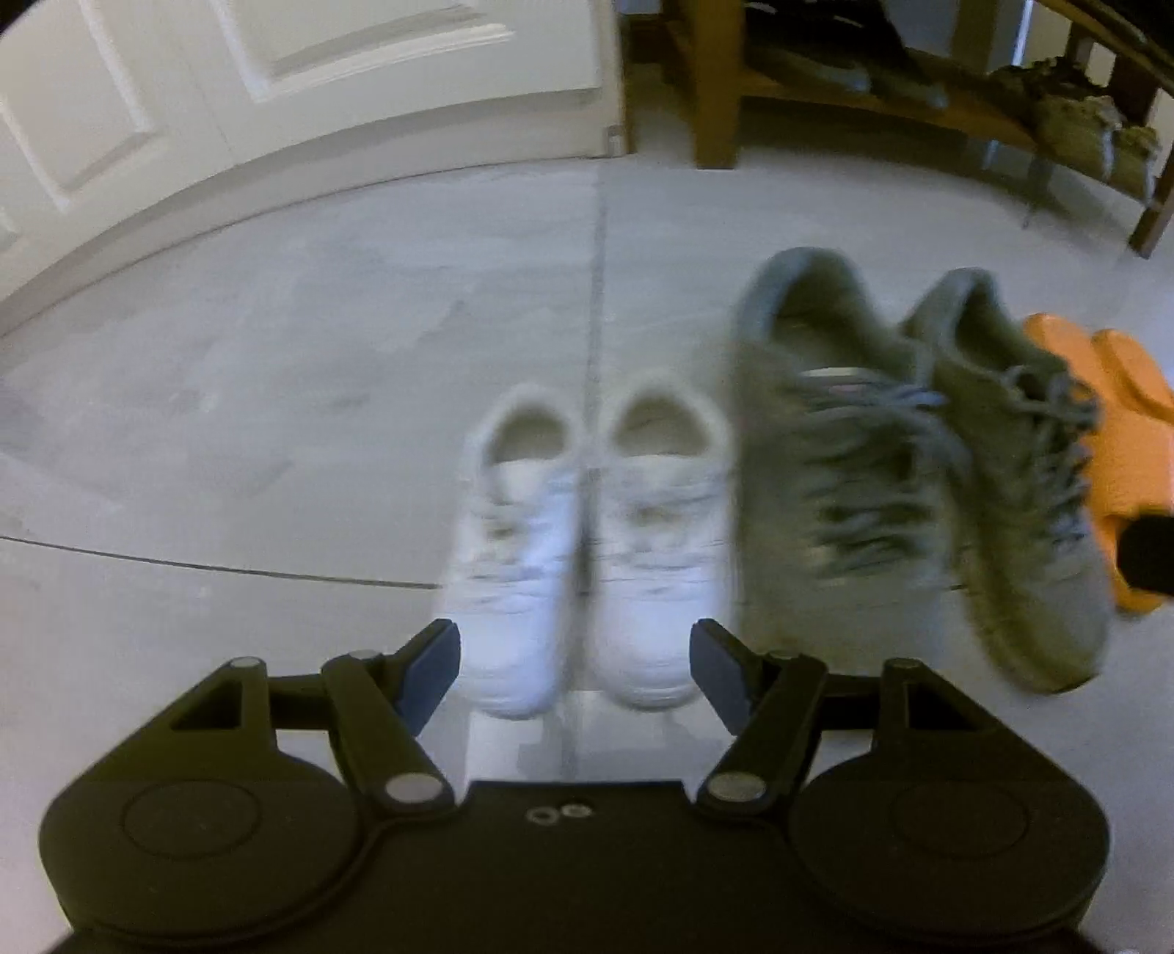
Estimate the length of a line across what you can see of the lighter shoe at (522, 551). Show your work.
Actual size ≈ 5.1 cm
Endpoints: (455, 542), (573, 559)
Size in pixels = √((573 − 455)² + (559 − 542)²) = 119 px
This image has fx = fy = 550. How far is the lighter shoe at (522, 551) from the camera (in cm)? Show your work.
Distance = focal length × actual size / size in pixels = 550 × 5.1 / 119 = 23.6 cm
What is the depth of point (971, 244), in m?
0.360
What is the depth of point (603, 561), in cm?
22.1
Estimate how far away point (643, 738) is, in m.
0.218
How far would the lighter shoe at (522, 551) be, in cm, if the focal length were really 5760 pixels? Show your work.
Distance = focal length × actual size / size in pixels = 5760 × 5.1 / 119 = 246.9 cm
